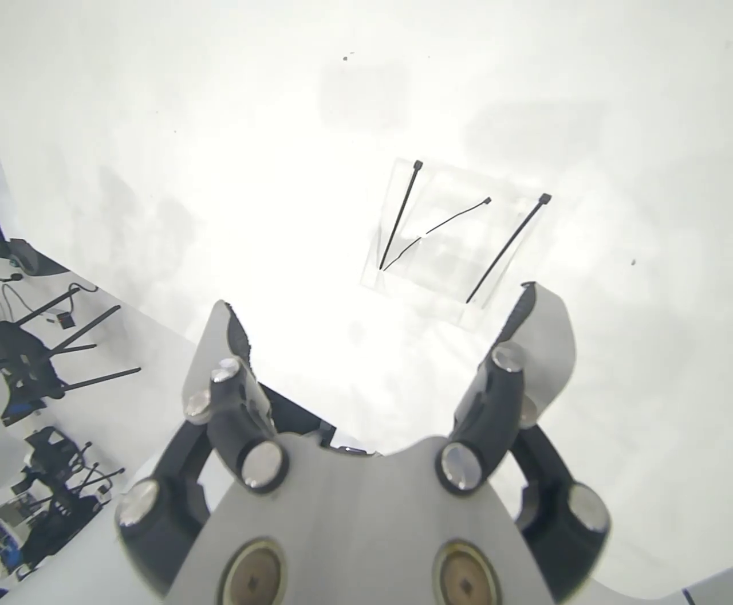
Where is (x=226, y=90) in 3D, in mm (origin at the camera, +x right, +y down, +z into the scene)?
(-130, -178, 229)

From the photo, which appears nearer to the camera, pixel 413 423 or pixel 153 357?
pixel 413 423

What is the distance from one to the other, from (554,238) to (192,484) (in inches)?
9.00

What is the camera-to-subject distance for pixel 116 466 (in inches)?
113.96

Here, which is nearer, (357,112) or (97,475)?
(357,112)

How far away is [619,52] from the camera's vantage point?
14.1 centimetres

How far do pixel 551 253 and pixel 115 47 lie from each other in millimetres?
453

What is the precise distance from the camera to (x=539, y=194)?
0.176 m

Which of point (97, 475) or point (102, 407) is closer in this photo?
point (102, 407)

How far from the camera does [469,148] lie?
0.594 feet

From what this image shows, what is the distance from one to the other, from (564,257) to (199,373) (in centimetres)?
22.4

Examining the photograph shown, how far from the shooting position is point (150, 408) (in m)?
2.123

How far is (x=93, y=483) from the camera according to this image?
114.32 inches

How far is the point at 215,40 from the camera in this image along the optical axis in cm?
21.7

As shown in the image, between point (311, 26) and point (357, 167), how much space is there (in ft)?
0.336

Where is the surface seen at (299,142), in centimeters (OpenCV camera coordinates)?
(-6.1, -12.6, 22.1)

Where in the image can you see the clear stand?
(452, 270)

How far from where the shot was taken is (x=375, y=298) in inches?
9.60
